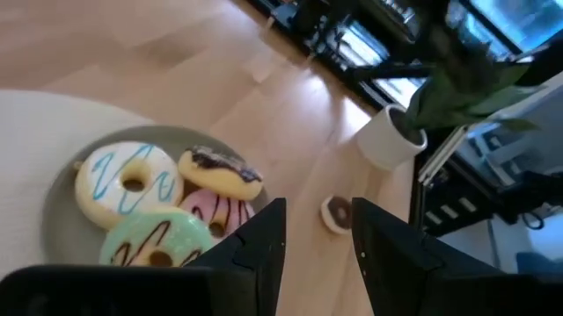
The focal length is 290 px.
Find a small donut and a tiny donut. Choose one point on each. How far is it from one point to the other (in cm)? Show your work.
Small donut: at (129, 181), depth ~ 24.8 cm
Tiny donut: at (161, 237), depth ~ 20.1 cm
Offset in the image plane ~ 6.0 cm
Depth offset = 24.8 - 20.1 = 4.7 cm
Straight-line distance = sqrt(offset in the image plane**2 + depth offset**2) = sqrt(6.0**2 + 4.7**2) = 7.6 cm
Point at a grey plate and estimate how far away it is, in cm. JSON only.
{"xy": [73, 236], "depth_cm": 21.5}
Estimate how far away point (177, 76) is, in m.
0.375
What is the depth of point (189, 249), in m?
0.207
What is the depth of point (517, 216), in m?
0.626
